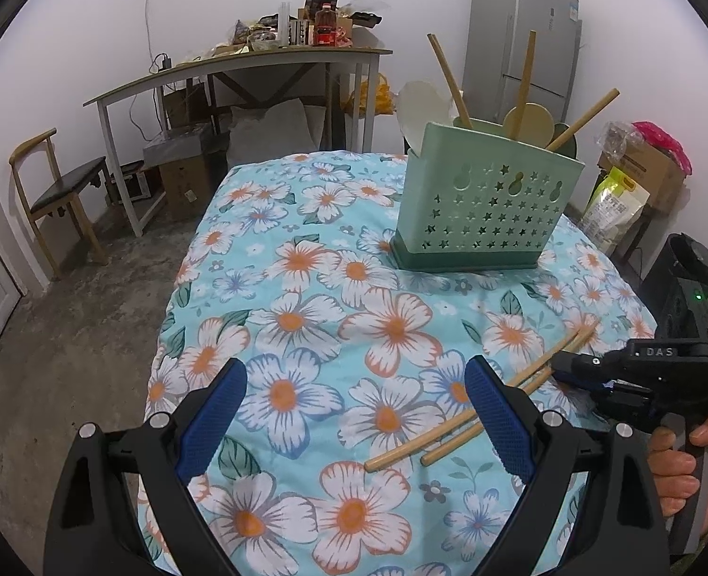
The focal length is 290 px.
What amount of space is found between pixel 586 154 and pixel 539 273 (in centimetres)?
209.5

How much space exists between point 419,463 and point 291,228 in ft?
0.827

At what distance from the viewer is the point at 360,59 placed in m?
0.750

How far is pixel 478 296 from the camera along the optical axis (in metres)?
0.251

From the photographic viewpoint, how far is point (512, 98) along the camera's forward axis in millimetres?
1401

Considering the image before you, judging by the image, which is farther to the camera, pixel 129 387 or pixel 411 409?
pixel 129 387

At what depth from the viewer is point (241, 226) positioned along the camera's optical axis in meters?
0.313

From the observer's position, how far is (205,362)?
185 mm

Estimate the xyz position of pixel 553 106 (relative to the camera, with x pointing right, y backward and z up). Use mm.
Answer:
(1443, -1413, 1306)

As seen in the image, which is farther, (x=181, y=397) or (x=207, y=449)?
(x=181, y=397)

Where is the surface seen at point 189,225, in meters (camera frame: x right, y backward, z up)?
(-0.789, -1.213, 0.296)

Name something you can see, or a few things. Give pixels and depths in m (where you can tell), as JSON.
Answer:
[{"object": "grey desk", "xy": [243, 62], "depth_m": 0.703}, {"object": "wooden chair", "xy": [58, 190]}, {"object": "fridge", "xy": [552, 49]}, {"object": "concrete floor", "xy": [72, 322]}, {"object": "floral tablecloth", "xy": [308, 322], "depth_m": 0.207}, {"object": "green utensil holder", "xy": [483, 219], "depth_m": 0.248}]

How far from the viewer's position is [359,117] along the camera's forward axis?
1616mm

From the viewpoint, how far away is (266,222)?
315 mm

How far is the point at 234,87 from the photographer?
4.836 ft

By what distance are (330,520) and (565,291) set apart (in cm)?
31.9

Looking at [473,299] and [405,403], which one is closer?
[405,403]

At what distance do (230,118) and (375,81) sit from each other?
1283mm
